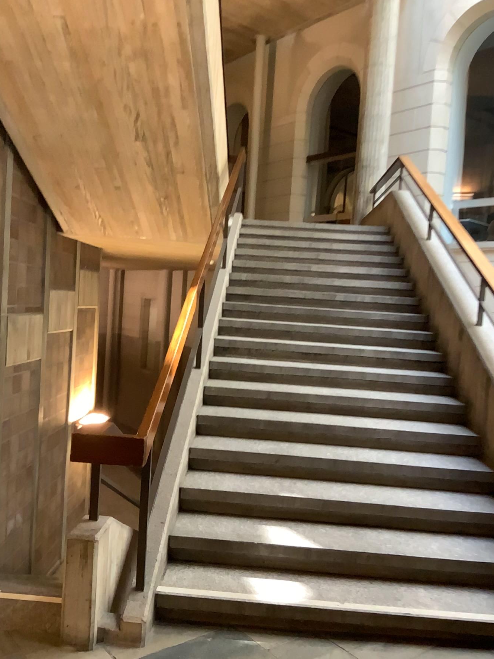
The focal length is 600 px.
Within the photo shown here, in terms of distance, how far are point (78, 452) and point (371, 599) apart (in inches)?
62.4

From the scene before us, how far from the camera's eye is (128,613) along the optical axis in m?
2.81

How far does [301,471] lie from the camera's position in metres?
3.76

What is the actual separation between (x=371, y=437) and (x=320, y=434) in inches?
13.5

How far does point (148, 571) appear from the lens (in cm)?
298

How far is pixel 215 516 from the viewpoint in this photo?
3.43 meters

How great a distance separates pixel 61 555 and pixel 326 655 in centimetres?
127

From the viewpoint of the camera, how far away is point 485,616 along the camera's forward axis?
110 inches

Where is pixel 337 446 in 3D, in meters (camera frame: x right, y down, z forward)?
(0.61, 0.78, 3.97)

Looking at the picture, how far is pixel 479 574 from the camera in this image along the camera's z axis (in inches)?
124

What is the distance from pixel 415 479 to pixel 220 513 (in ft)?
4.11

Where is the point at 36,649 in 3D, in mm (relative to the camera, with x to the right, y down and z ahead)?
(-912, 1390, 2584)

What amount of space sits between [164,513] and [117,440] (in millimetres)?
875

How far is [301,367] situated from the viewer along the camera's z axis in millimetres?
4753

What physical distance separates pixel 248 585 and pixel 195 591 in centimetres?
27

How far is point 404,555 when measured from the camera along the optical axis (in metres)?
3.19

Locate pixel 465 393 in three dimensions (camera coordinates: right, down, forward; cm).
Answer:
(160, 47, 435)

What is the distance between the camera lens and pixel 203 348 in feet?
13.8

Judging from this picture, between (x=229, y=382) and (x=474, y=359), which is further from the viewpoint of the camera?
(x=229, y=382)
